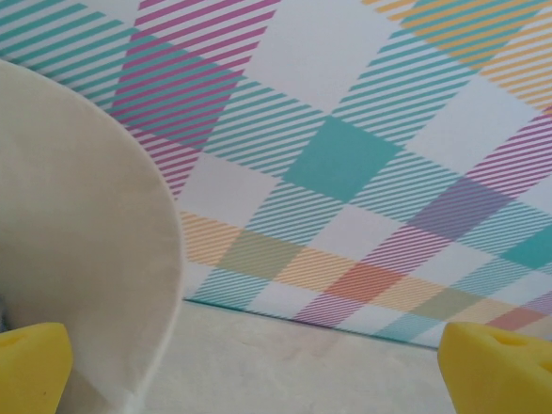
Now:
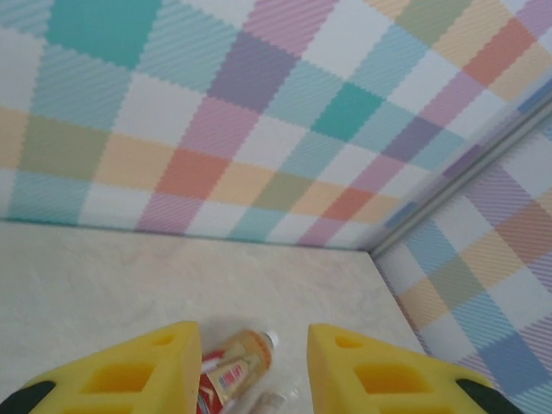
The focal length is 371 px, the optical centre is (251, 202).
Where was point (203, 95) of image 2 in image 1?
[402, 224]
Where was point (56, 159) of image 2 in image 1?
[250, 262]
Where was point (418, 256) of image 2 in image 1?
out of view
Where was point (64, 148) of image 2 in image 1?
[260, 254]
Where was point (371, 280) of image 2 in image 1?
hidden
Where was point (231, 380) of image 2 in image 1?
out of view
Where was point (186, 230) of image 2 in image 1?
[338, 325]
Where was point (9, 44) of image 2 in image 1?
[251, 181]
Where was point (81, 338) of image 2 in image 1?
out of view
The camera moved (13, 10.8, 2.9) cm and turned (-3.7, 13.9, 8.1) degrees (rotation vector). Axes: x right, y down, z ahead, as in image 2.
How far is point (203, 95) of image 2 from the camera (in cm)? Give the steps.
Same point in image 1: (402, 224)
Lens distortion: small
With the camera's turn undone = (402, 224) rotated by (3.7, -13.9, -8.1) degrees = (305, 185)
Disparity in x = 305 - 203 = 102 px
Pixels from centre = 305 - 251 = 54 px
Depth = (focal length * move right - pixels from centre * move ahead) / disparity = (371 * 13 - 54 * 2.9) / 102 = (4823 - 156.6) / 102 = 4666.4 / 102 = 45.7 cm
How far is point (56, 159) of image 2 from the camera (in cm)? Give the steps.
Same point in image 1: (250, 262)
Lens distortion: small
With the camera's turn undone = (250, 262) rotated by (3.7, -13.9, -8.1) degrees = (166, 245)
Disparity in x = 166 - 56 = 110 px
Pixels from centre = 166 - 251 = -85 px
Depth = (focal length * move right - pixels from centre * move ahead) / disparity = (371 * 13 - (-85) * 2.9) / 110 = (4823 - (-246.5)) / 110 = 5069.5 / 110 = 46.1 cm
